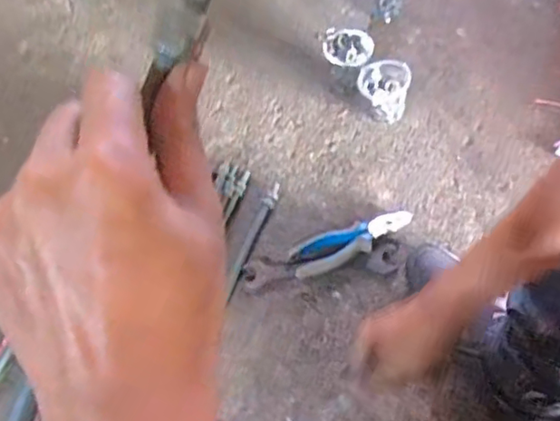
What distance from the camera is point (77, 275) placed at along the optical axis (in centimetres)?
17.9

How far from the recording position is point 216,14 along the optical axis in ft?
3.34

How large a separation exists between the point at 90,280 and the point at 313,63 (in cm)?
85.0

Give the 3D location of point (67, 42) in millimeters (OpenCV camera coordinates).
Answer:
(-384, -304, 1040)

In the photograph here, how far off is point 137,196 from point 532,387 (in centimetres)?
52.5

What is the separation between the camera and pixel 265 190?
0.84 m

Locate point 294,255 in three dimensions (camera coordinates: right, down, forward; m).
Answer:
(0.021, 0.062, 0.790)

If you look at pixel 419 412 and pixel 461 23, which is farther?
pixel 461 23

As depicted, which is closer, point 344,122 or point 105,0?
point 344,122

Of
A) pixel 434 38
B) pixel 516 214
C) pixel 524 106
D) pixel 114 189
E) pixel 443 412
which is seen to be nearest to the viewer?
pixel 114 189

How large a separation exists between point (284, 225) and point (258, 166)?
0.12 meters

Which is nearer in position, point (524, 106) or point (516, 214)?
point (516, 214)

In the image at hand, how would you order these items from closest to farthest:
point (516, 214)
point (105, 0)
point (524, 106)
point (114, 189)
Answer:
point (114, 189)
point (516, 214)
point (524, 106)
point (105, 0)

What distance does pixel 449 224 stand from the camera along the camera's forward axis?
0.80 metres

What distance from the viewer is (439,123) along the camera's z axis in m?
0.90

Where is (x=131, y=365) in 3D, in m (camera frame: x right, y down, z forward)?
(-0.046, 0.048, 0.180)

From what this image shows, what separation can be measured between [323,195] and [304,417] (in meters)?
0.31

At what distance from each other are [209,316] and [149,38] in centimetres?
91.5

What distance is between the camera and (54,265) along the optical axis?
0.18 m

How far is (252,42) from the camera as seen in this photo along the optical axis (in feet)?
3.28

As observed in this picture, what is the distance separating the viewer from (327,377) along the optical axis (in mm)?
717

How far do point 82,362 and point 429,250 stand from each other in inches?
24.16

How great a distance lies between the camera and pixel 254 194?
0.83 m
